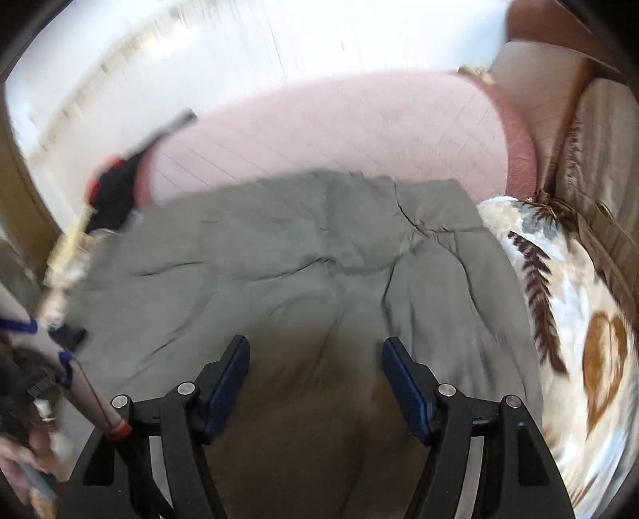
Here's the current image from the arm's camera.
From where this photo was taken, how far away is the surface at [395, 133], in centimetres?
29.3 centimetres.
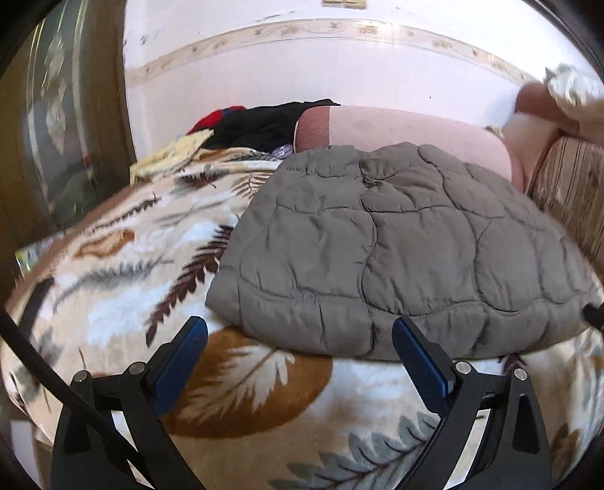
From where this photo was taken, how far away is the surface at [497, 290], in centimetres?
13.6 centimetres.
